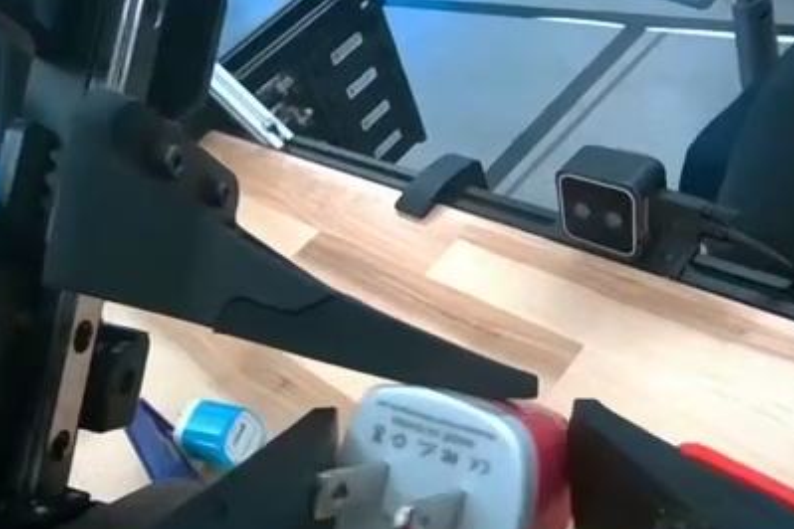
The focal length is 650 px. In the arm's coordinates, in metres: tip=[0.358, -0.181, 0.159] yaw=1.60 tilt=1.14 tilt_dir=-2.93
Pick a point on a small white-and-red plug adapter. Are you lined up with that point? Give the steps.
Small white-and-red plug adapter: pixel (434, 494)
Going straight down, the gripper lands at: (458, 429)
Offset right in the image ≈ 0.000 m
Offset up in the image ≈ -0.017 m
Image right, in the arm's axes = (cos(yaw), sin(yaw)) = (cos(1.60), sin(1.60)) = (-0.029, 1.000)
Image up, in the arm's axes = (-sin(yaw), cos(yaw)) = (-1.000, -0.029)
Move = offset right × image right + offset up × image up = 0.000 × (-0.029, 1.000) + (-0.017) × (-1.000, -0.029) = (0.017, 0.000) m
Goal = tip + move = (0.358, -0.181) + (0.017, 0.000) = (0.375, -0.181) m
Distance to move = √(0.017² + 0.000²) = 0.017 m
Lined up (within 0.02 m)? 0.017 < 0.02, so yes
